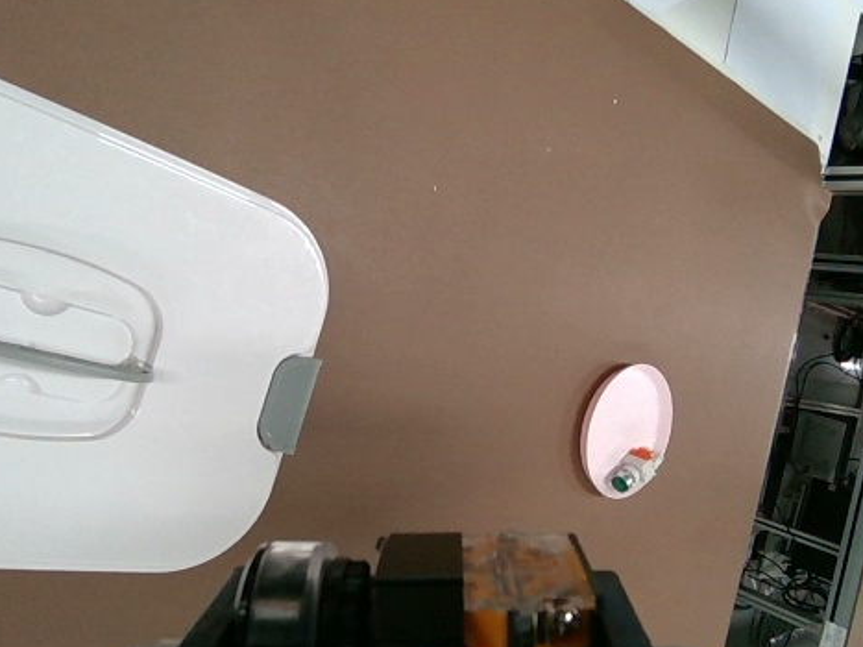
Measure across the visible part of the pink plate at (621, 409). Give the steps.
Actual size ≈ 18.2 cm
Opposite edges: (595, 489), (656, 368)
Size in the image = sqrt((656 - 595)^2 + (489 - 368)^2) = 136 px
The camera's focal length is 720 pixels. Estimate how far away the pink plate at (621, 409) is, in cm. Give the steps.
Depth = focal length * actual size / size in the image = 720 * 18.2 / 136 = 96.4 cm
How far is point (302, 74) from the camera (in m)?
0.590
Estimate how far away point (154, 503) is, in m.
0.420
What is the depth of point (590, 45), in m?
0.803
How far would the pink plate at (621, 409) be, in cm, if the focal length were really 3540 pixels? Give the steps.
Depth = focal length * actual size / size in the image = 3540 * 18.2 / 136 = 473.7 cm
